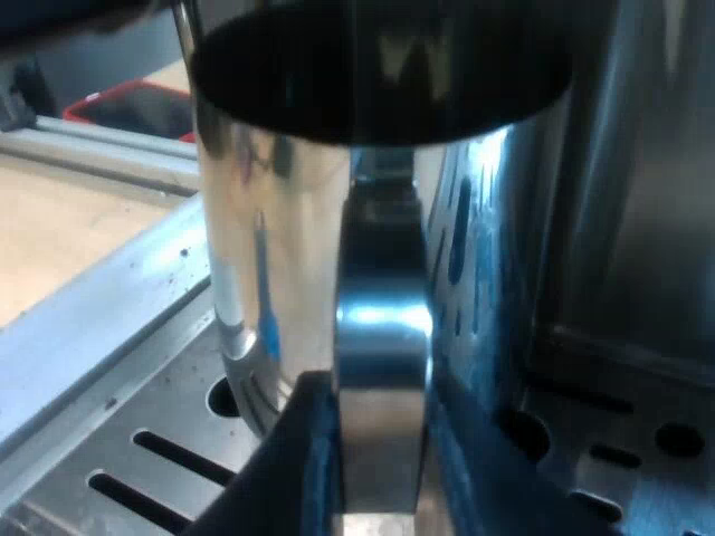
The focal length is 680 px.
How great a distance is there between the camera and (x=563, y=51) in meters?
0.151

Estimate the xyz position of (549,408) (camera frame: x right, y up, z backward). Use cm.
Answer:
(4.7, -3.4, -17.9)

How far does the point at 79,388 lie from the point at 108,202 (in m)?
0.240

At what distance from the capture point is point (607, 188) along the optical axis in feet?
0.563

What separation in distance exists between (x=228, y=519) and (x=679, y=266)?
0.143 meters

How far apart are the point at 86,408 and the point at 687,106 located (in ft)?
0.583

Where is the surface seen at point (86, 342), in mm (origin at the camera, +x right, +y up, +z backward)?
(-95, -21, -234)

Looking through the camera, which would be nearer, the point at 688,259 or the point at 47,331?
the point at 688,259

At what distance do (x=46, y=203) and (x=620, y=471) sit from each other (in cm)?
39.3

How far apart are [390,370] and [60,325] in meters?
0.190

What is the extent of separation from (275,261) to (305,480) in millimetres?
61

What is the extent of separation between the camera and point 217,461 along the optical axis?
6.82 inches

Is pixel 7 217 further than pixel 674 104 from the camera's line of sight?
Yes

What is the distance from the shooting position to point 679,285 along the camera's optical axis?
177 millimetres

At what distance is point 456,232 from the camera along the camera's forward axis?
13.1 centimetres

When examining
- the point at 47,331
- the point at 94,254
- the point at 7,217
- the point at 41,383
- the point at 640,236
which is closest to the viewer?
the point at 640,236

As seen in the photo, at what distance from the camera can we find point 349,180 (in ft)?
0.381

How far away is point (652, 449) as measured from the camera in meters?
0.165

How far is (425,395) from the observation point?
9.3cm

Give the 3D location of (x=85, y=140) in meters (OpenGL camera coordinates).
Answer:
(-0.182, 0.091, -0.445)

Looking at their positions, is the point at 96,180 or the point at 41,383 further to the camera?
the point at 96,180

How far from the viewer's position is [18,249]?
15.52 inches

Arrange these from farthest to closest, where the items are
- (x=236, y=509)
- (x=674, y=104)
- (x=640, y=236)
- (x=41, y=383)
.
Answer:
(x=41, y=383), (x=640, y=236), (x=674, y=104), (x=236, y=509)
